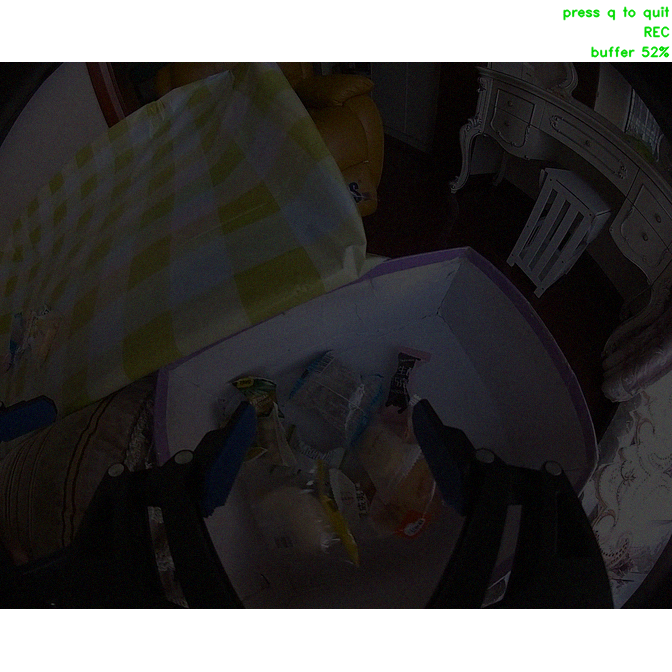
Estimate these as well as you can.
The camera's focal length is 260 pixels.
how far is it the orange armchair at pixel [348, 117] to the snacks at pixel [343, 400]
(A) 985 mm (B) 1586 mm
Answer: (A)
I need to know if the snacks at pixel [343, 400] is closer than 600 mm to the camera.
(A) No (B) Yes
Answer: (B)
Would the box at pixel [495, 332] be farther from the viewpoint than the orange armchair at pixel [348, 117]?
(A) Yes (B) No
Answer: (B)
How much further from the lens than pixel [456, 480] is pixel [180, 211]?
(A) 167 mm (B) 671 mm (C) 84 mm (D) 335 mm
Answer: (A)
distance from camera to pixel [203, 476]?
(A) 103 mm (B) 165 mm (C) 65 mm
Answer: (C)
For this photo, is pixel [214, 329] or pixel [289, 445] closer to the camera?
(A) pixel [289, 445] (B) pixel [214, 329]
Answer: (B)
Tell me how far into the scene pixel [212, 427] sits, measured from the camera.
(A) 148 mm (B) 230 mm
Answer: (B)
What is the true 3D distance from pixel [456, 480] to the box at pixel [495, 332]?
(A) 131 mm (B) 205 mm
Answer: (B)
